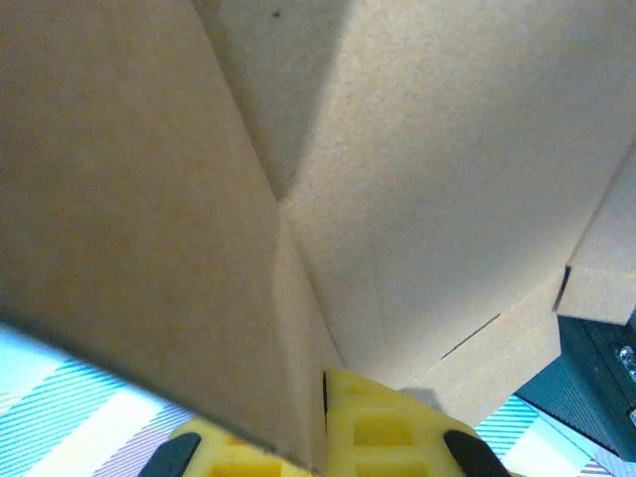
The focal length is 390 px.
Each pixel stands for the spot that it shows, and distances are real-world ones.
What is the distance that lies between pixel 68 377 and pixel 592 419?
482mm

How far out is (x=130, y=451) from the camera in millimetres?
505

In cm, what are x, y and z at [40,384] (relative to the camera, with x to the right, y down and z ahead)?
(-26.5, 14.0, 37.5)

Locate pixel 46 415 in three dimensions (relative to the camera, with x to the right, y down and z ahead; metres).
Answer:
(-0.275, 0.181, 0.398)

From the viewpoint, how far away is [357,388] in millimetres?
78

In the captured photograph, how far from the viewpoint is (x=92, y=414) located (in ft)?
1.446

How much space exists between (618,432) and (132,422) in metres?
0.510

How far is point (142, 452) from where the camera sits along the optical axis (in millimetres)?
518

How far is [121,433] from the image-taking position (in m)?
0.486

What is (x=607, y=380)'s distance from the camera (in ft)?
0.951

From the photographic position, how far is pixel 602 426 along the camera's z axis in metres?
0.311

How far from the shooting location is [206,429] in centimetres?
6.3

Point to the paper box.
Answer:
(447,199)

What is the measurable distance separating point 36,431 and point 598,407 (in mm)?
523
